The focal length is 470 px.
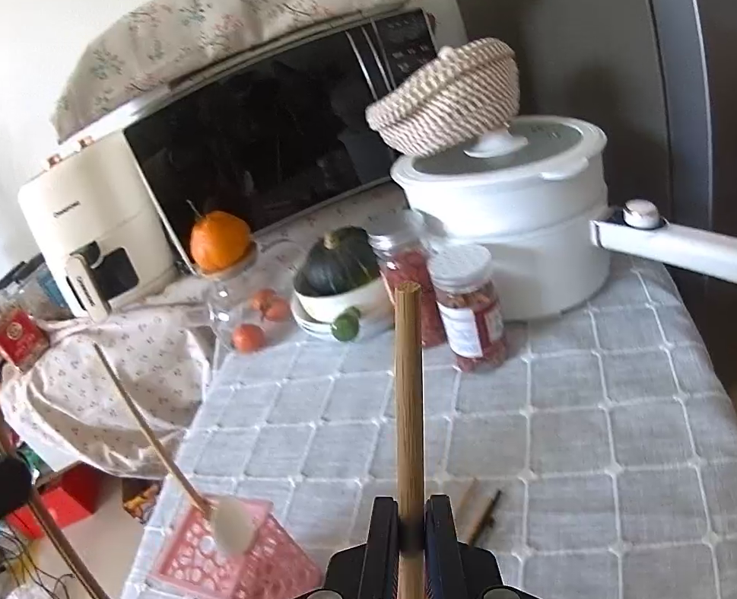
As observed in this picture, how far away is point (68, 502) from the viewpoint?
902 millimetres

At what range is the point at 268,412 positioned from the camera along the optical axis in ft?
1.69

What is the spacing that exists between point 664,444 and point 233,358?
0.54 metres

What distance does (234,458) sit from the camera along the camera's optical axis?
47.3cm

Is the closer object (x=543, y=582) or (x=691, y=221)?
(x=543, y=582)

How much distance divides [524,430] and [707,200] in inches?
14.09

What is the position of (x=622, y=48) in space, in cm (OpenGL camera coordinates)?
(29.9, 33.4, -46.6)

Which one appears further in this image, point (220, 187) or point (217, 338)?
point (217, 338)

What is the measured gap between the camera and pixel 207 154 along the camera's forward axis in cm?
60.7

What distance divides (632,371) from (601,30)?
1.448 feet

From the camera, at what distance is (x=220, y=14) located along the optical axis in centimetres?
50.5

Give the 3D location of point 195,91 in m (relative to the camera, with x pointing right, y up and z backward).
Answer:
(-0.234, 0.288, -0.562)

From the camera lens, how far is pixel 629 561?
24.6 cm

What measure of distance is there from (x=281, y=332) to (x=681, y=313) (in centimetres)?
50.7

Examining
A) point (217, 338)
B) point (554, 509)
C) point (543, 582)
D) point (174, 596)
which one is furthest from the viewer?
point (217, 338)

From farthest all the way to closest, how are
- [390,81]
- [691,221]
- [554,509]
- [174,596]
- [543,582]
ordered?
[390,81] → [691,221] → [174,596] → [554,509] → [543,582]

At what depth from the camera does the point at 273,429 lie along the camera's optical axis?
0.49 meters

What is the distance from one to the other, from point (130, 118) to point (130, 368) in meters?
0.40

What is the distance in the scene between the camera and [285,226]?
27.14 inches

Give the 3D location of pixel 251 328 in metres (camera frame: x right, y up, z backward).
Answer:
(-0.161, -0.036, -0.631)

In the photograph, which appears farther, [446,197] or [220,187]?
[220,187]

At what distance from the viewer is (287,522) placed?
38.1 cm

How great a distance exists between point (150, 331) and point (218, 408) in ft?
0.76
